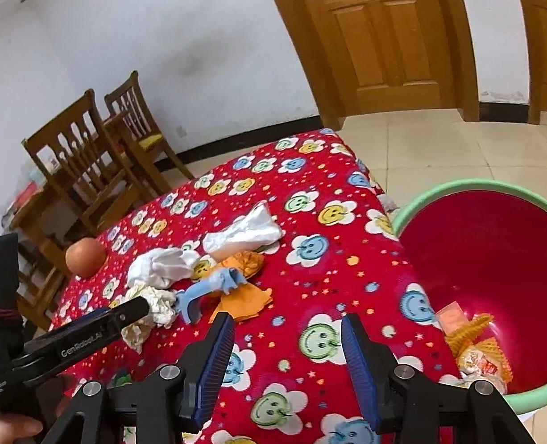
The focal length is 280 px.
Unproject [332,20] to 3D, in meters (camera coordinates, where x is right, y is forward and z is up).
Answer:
(0.324, 1.309, 1.228)

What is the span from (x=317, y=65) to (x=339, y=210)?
153.7 cm

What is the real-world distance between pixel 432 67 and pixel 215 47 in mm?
1332

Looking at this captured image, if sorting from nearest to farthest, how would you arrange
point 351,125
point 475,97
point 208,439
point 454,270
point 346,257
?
1. point 208,439
2. point 346,257
3. point 454,270
4. point 475,97
5. point 351,125

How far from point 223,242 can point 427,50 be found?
5.624ft

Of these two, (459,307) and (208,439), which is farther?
(459,307)

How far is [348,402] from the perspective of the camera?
133 millimetres

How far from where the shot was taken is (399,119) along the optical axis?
4.880ft

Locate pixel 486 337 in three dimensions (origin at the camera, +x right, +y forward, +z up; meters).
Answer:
(0.331, 0.305, -0.173)

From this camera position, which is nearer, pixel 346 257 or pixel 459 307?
pixel 346 257

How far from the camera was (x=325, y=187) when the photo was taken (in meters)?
0.297

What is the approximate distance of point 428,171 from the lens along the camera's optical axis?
3.513 ft

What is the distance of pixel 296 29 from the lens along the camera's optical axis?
4.185ft

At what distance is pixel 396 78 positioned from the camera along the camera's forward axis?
56.52 inches

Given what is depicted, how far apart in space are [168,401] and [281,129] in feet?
6.082

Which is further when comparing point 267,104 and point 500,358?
point 267,104

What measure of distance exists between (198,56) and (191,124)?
56.9 cm

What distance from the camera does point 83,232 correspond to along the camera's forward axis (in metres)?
1.076

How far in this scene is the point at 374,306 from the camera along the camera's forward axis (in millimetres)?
174

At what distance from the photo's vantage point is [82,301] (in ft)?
1.157

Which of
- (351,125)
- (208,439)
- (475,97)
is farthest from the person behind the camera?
(351,125)

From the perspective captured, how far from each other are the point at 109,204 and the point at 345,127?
142.3cm

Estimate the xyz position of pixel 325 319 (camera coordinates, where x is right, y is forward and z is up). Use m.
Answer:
(0.036, 0.182, -0.068)
